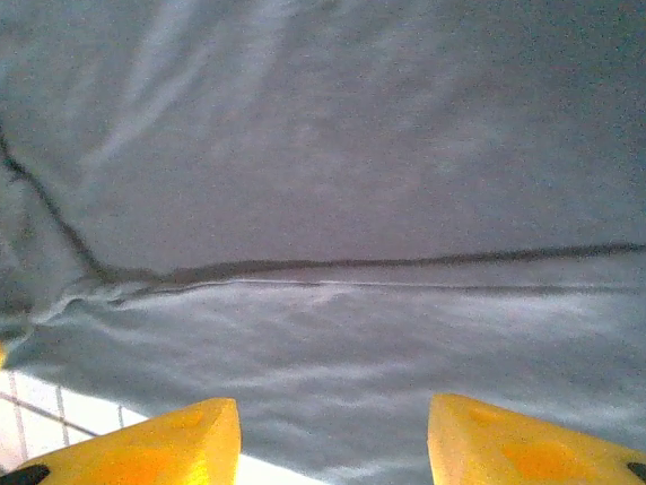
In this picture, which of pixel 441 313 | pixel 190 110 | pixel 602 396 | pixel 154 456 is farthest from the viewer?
pixel 190 110

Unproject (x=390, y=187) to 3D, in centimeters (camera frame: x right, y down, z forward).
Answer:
(3.0, -2.4, 19.9)

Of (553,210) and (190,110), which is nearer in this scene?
(553,210)

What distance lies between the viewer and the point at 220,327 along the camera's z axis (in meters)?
0.272

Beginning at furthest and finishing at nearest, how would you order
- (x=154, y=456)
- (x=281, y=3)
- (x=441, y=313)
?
(x=281, y=3) > (x=441, y=313) > (x=154, y=456)

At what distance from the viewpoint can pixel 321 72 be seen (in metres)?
0.210

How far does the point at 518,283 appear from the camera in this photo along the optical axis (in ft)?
0.567

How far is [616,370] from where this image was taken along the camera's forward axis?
159 millimetres

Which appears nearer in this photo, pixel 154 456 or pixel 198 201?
pixel 154 456

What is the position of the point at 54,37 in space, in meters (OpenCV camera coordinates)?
(-0.198, -0.151, 0.330)

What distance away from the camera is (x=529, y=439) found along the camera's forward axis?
0.069 m

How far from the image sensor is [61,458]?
0.066 meters

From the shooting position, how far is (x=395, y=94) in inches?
7.53

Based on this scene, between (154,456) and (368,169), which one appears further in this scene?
(368,169)

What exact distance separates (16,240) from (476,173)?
40.8 centimetres

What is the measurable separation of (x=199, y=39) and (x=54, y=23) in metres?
0.156

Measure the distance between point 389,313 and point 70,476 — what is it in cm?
16.0

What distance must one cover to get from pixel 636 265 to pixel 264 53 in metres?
0.187

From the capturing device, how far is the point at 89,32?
0.305 metres

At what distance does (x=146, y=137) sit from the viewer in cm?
28.6

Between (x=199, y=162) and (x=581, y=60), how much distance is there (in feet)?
0.641

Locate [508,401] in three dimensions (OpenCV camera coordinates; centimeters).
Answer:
(7.7, 6.6, 18.1)
